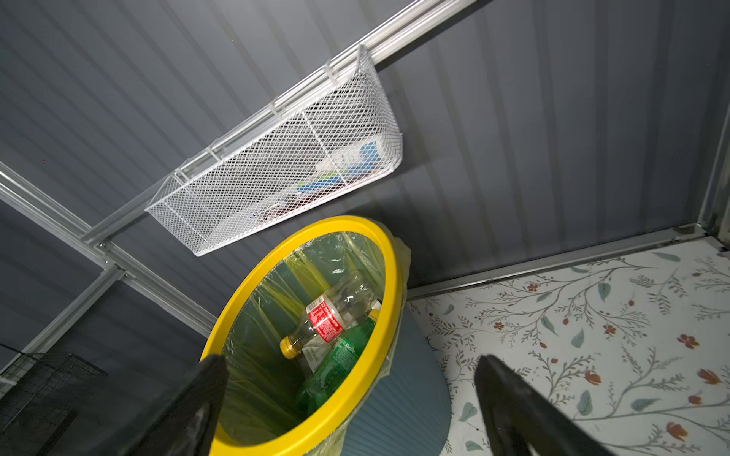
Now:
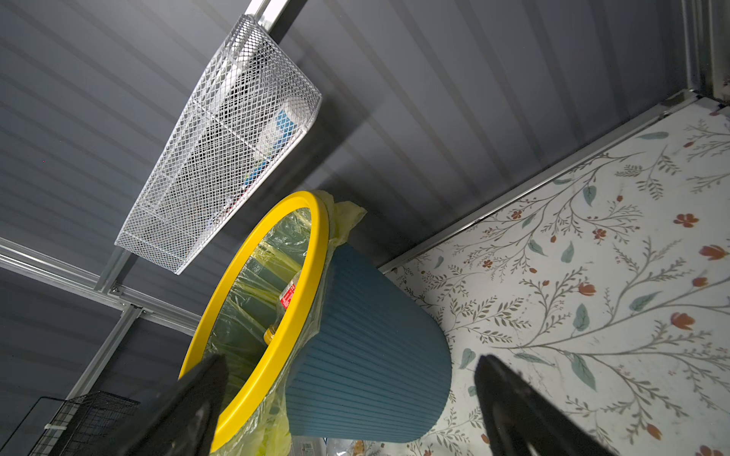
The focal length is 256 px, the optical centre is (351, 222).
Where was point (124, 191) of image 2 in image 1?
[157, 154]
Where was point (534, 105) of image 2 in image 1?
[573, 197]
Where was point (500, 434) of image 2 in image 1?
on the gripper
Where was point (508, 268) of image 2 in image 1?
[518, 336]
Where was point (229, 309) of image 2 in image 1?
[250, 308]
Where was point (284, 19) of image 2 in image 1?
[390, 59]
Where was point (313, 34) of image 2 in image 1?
[407, 77]
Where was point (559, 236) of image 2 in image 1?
[571, 320]
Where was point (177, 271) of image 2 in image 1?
[198, 253]
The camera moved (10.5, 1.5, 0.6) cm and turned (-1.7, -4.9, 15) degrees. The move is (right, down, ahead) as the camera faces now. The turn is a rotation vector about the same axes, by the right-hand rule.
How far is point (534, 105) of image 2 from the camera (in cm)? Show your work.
Same point in image 1: (573, 197)
Lens distortion: small
Without the rotation = (573, 197) rotated by (1.7, 4.9, -15) degrees = (599, 122)
Disparity in x = 599 - 534 = 65 px
Pixels from centre = 599 - 351 = 248 px
Depth = (focal length · move right - pixels from centre · move ahead) / disparity = (256 · 10.5 - 248 · 0.6) / 65 = (2688 - 148.8) / 65 = 2539.2 / 65 = 39.1 cm
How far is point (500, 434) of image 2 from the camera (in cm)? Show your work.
Same point in image 1: it moves with the camera, so can't triangulate
Depth ≈ 8.1 cm
